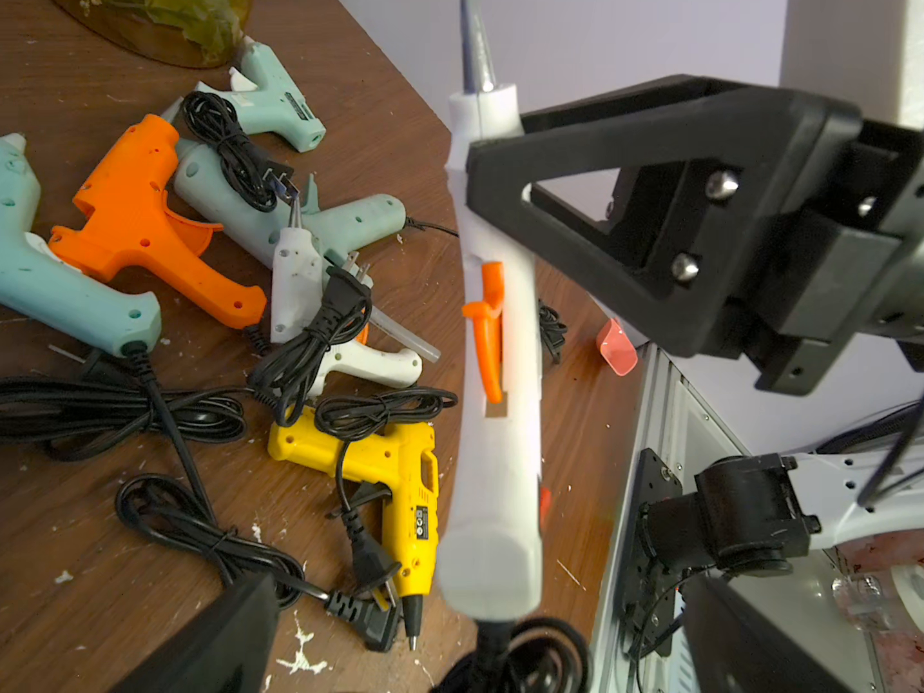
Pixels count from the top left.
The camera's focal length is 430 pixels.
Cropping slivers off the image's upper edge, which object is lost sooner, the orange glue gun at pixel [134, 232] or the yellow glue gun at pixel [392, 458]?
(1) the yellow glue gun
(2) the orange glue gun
(2)
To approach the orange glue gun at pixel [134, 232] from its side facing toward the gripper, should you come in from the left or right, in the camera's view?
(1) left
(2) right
(2)
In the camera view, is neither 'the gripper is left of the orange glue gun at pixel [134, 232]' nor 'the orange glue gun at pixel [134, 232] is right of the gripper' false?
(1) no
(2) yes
(1)
